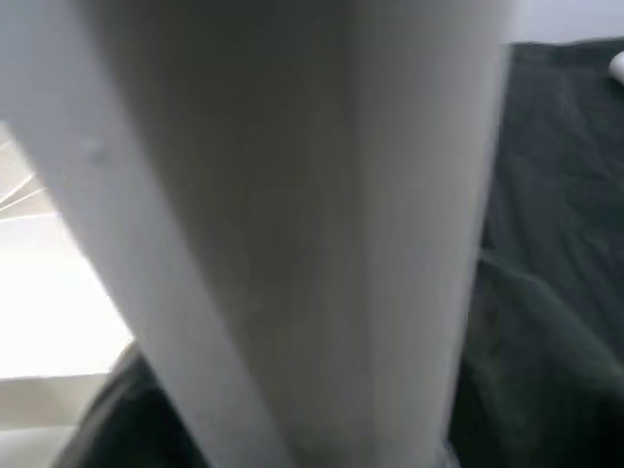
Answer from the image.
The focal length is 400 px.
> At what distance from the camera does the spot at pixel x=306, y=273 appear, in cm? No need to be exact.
roughly 6 cm
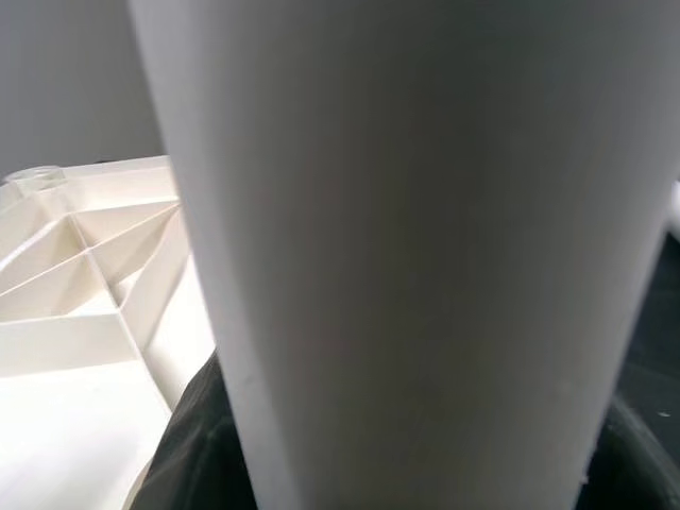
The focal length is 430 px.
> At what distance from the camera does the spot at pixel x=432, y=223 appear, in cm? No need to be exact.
roughly 4 cm
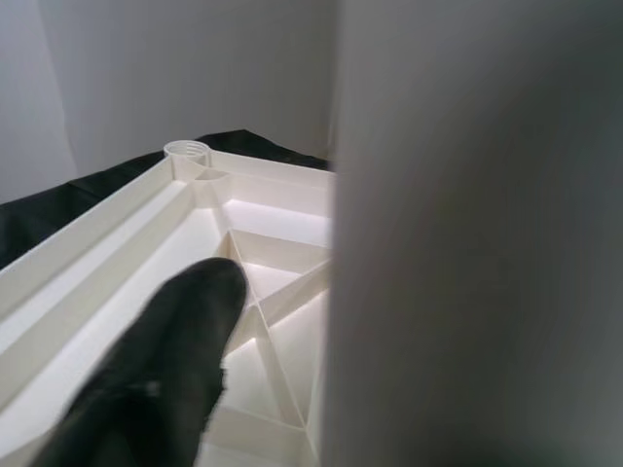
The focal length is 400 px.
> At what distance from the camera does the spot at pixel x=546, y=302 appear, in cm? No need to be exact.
roughly 10 cm
